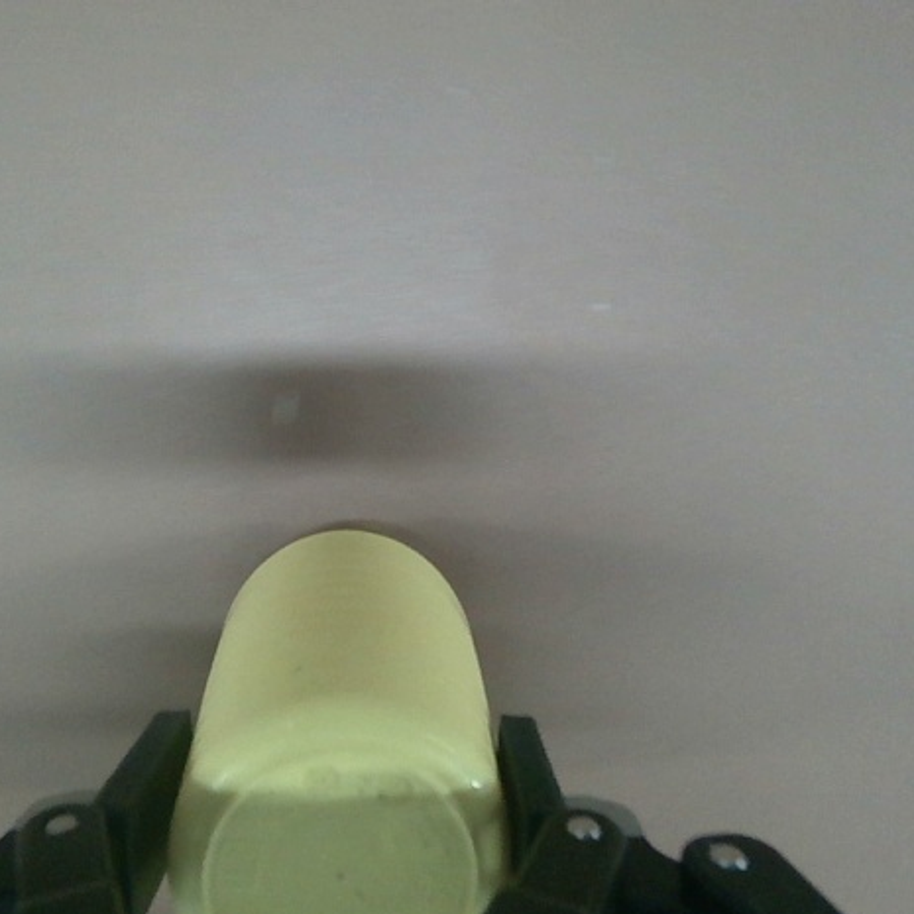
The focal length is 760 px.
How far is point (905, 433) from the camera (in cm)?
22.1
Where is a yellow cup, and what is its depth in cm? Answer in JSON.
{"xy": [341, 816], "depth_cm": 11.9}
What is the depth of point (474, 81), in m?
0.200
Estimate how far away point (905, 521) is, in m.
0.225
